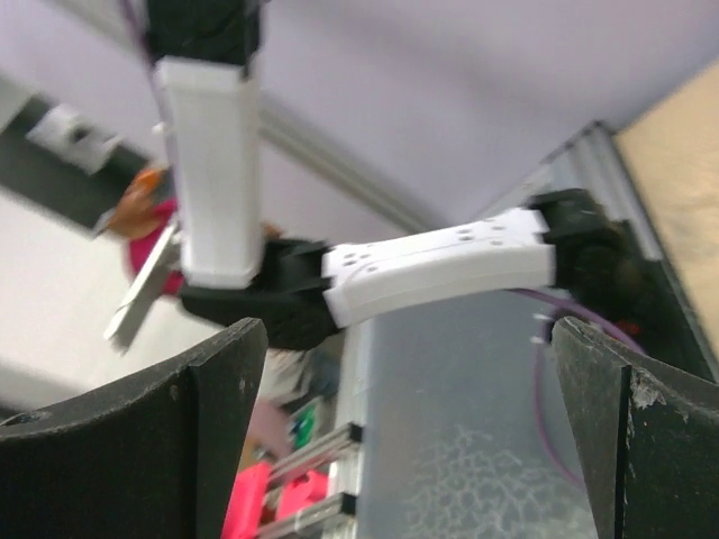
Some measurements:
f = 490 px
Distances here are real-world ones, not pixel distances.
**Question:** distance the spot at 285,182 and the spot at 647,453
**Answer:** 76.1 centimetres

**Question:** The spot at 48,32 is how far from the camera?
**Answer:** 67.3 centimetres

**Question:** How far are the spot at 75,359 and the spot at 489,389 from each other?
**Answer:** 219.0 centimetres

